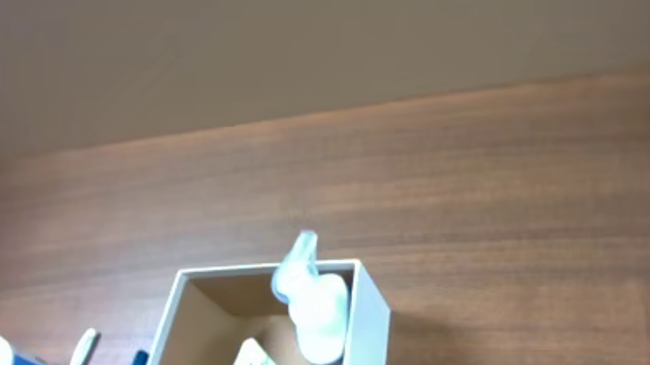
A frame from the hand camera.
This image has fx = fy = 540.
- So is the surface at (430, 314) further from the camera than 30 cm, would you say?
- Yes.
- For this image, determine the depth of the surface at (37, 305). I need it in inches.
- 28.6 in.
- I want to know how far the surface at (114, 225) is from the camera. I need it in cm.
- 77.4 cm.
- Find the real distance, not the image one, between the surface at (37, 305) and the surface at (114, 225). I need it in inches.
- 5.3 in.
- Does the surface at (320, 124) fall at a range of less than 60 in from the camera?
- Yes.
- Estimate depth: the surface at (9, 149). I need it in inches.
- 37.7 in.
